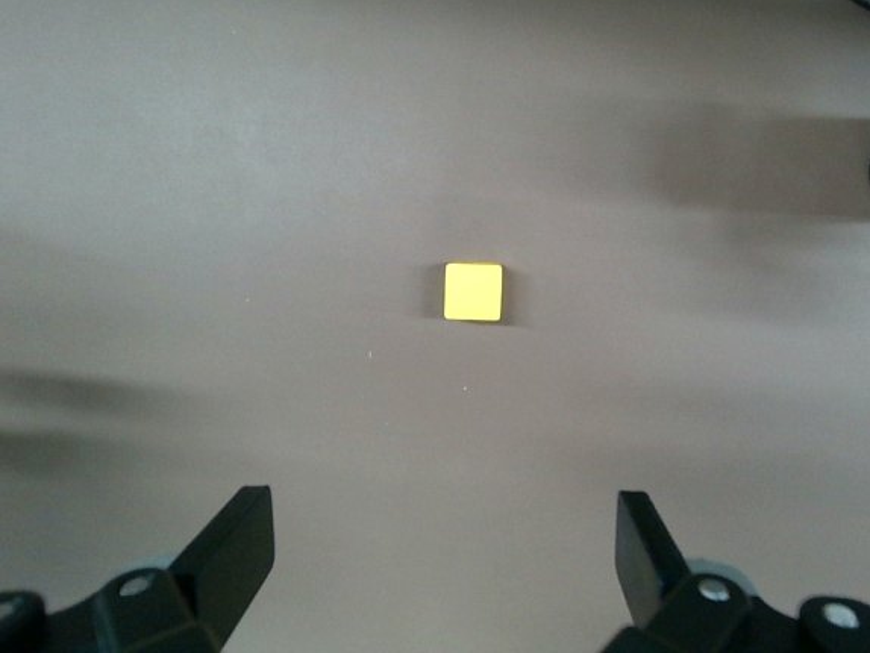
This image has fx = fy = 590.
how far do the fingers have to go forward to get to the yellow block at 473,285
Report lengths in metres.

0.360 metres

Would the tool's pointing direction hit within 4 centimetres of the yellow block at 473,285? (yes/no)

Yes

